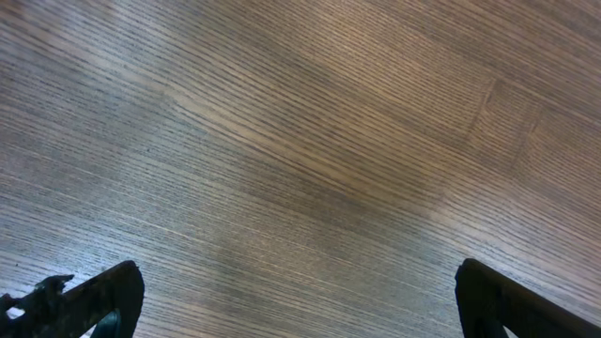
Question: Guess how far point column 189, row 125 is from the lens.
Answer: Approximately 0.158 m.

Question: i need the depth for point column 337, row 46
Answer: About 0.168 m.

Question: Measure point column 337, row 46 to point column 442, row 299, straight line.
Answer: Best guess: 0.162 m.

Question: What's the range from the camera to point column 471, row 162?
Answer: Close to 0.183 m.

Question: What's the z-distance of point column 319, row 176 from the camera?
Answer: Maybe 0.169 m.

Question: Depth of point column 442, row 299 from the viewer?
Answer: About 0.184 m.

Question: Depth of point column 543, row 225 from the viewer?
Answer: I'd say 0.192 m.

